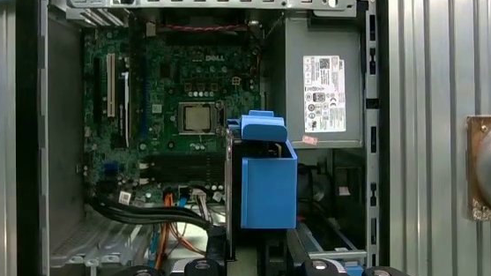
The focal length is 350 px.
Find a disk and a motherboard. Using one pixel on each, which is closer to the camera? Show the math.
Disk: at (268, 185), depth: about 12.1 cm
Motherboard: at (186, 106), depth: about 48.1 cm
Compare the depths: 12.1 < 48.1
Answer: disk
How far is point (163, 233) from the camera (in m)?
0.425
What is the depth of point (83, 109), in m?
0.475
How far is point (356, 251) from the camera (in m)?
0.352
